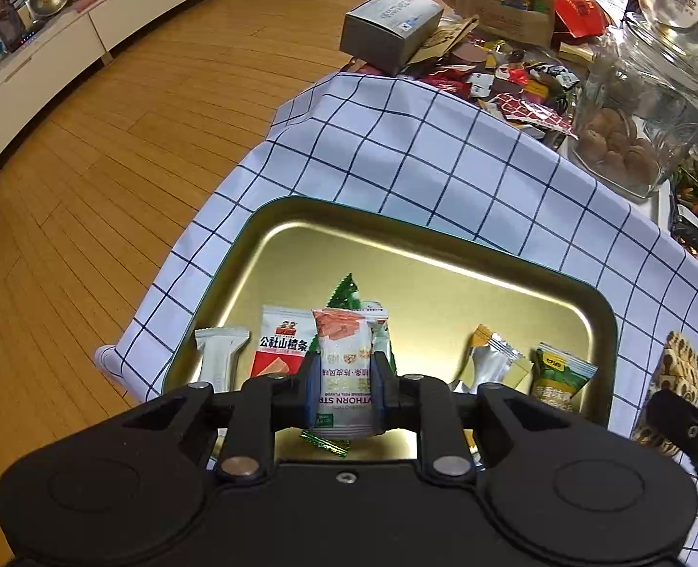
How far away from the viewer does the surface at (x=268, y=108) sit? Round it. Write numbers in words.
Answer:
Eighty-one centimetres.
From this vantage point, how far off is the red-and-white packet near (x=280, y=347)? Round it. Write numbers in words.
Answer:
Twenty-four centimetres.
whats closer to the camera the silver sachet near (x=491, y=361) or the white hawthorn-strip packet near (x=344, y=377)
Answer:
The white hawthorn-strip packet.
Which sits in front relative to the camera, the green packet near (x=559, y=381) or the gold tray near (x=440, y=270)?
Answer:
The green packet.
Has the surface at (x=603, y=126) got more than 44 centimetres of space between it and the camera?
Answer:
Nope.
